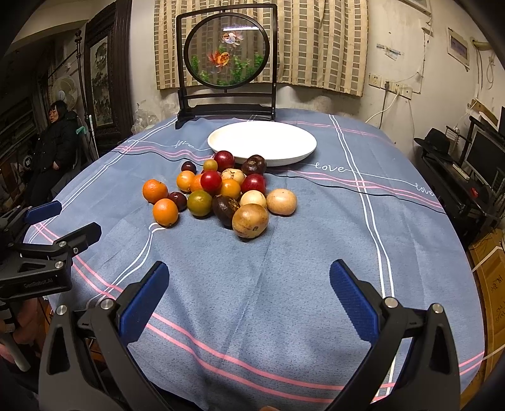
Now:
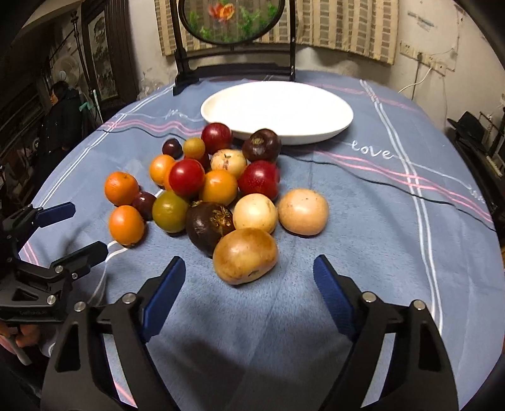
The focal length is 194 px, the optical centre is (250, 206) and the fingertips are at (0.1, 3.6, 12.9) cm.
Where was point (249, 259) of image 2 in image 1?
[254, 215]
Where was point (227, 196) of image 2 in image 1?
[235, 193]
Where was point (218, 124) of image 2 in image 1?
[225, 152]
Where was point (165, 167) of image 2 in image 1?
[190, 178]
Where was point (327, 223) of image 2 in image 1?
[297, 208]
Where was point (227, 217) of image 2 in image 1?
[236, 204]
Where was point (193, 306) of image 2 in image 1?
[219, 252]
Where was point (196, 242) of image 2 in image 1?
[220, 216]
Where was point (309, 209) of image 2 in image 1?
[284, 198]
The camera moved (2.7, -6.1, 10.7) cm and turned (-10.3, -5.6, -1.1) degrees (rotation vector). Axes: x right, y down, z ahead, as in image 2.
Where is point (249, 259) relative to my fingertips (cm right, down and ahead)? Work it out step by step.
Same point in image 1: (254, 215)
Lens distortion: small
Corrected for the turn = (254, 215) rotated by (10.3, 5.6, 1.1) degrees = (273, 180)
Shift in y = 180 - 259 = -79 px
Pixels from centre = 180 - 206 = -26 px
Depth = (focal length * move down - pixels from centre * move ahead) / shift = (194 * (-6.1) - (-26) * 10.7) / (-79) = (-1183.4 - (-278.2)) / (-79) = -905.2 / (-79) = 11.5 cm
Right of the camera = (x - centre x) * depth / focal length = (249 - 250) * 11.5 / 194 = -0.1 cm
Down from the camera = (y - centre y) * depth / focal length = (259 - 206) * 11.5 / 194 = 3.1 cm
Offset = (right, down, depth) - fingertips = (-0.1, 3.1, 11.5) - (0.1, 3.6, 12.9) = (-0.2, -0.5, -1.4) cm
Is that point where the fingertips would close? yes
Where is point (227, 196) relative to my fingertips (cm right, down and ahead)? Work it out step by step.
Same point in image 1: (235, 193)
Lens distortion: small
Corrected for the turn = (235, 193) rotated by (10.3, 5.6, 1.1) degrees = (254, 157)
Shift in y = 157 - 196 = -39 px
Pixels from centre = 157 - 206 = -49 px
Depth = (focal length * move down - pixels from centre * move ahead) / shift = (194 * (-6.1) - (-49) * 10.7) / (-39) = (-1183.4 - (-524.3)) / (-39) = -659.1 / (-39) = 16.9 cm
Right of the camera = (x - centre x) * depth / focal length = (227 - 250) * 16.9 / 194 = -2.0 cm
Down from the camera = (y - centre y) * depth / focal length = (196 - 206) * 16.9 / 194 = -0.9 cm
Offset = (right, down, depth) - fingertips = (-2.0, -0.9, 16.9) - (0.1, 3.6, 12.9) = (-2.1, -4.5, 4.0) cm
Is that point where the fingertips would close? no
